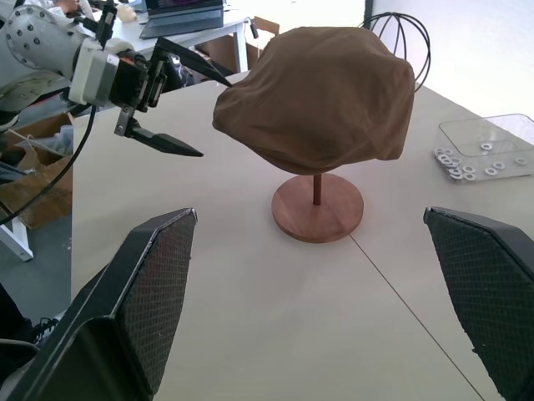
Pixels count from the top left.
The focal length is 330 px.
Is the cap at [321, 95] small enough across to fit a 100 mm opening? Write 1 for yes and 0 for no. 0
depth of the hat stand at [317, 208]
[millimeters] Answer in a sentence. The hat stand at [317, 208] lies at roughly 521 mm from the camera.
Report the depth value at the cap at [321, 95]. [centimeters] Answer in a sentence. Relative to the camera, the cap at [321, 95] sits at a depth of 33.2 cm.
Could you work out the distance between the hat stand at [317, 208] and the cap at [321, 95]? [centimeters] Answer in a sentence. A straight line from the hat stand at [317, 208] to the cap at [321, 95] would be 22.4 cm long.
